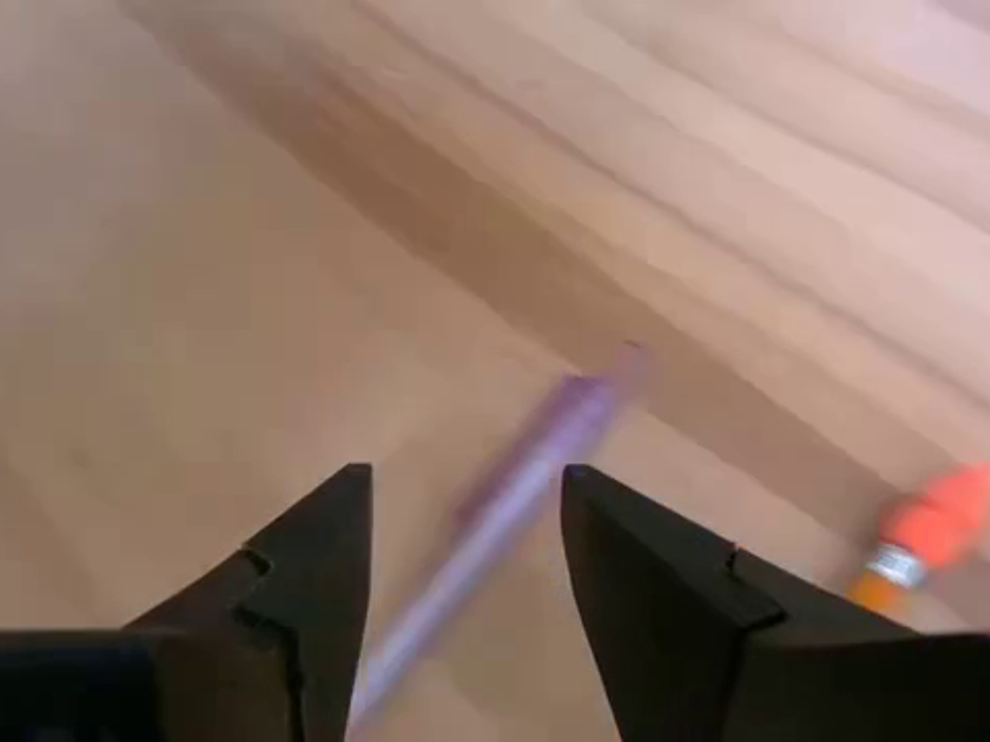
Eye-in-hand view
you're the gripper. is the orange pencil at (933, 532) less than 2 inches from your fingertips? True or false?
false
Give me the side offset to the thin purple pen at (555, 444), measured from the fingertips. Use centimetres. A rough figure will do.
right 2 centimetres
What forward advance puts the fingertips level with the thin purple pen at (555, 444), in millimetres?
44 millimetres
